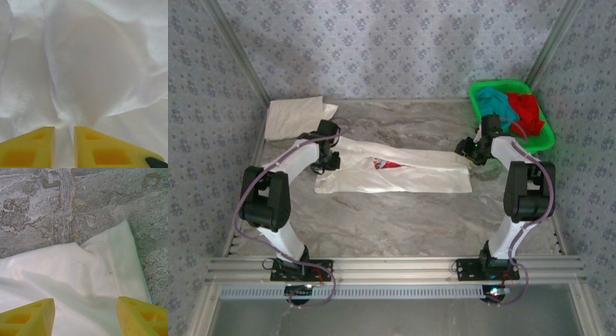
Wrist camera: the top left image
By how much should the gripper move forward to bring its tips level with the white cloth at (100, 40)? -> 6.1 centimeters
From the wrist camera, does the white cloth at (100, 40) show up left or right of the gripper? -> right
